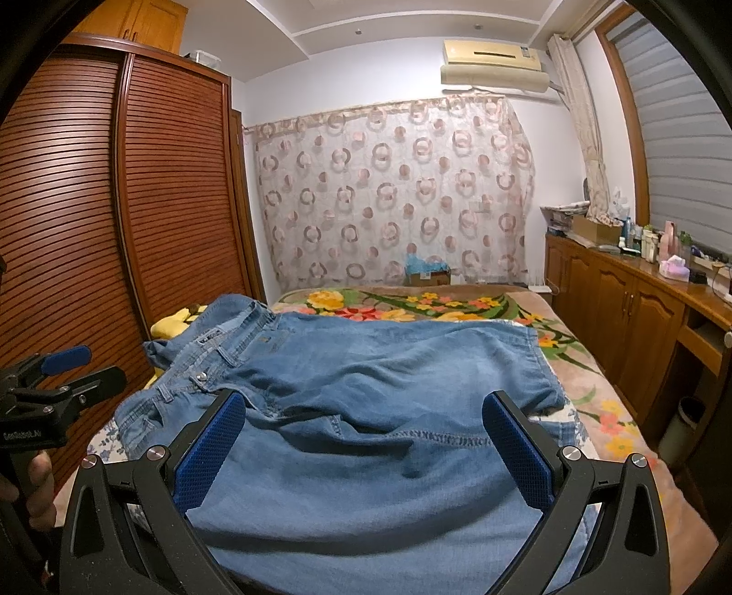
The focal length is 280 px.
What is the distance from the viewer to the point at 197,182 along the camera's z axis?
1058 mm

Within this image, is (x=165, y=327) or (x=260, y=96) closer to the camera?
(x=165, y=327)

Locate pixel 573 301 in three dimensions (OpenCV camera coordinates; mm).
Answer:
(1356, -94, 1496)

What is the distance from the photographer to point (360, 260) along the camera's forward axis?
87.68 inches

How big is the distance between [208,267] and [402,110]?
5.737 feet

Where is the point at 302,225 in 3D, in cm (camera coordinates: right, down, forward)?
(-48.2, -73.0, 222.4)

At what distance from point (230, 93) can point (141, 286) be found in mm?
1186

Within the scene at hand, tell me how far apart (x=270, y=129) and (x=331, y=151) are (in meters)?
0.614

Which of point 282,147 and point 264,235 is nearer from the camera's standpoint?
point 282,147

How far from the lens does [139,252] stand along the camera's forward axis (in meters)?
0.792

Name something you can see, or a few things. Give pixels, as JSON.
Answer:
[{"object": "counter", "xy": [705, 298]}]

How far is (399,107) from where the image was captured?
1.745 metres

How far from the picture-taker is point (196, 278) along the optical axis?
1104 mm

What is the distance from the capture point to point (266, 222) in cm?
227.9

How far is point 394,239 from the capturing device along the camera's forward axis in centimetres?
212.1

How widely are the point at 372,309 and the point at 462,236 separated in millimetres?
1126

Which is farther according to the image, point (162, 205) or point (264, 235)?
point (264, 235)

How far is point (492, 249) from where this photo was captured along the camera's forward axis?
1951 millimetres
